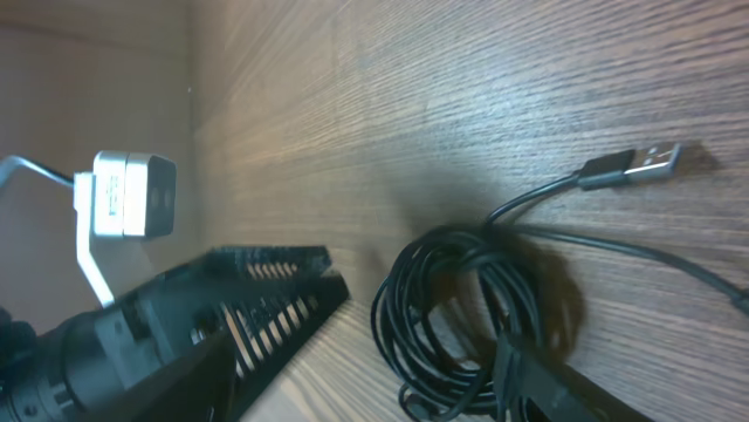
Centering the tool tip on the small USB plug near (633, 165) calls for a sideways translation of 0.09 m right.
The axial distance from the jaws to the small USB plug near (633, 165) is 0.06 m.
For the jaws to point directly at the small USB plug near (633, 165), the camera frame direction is up.
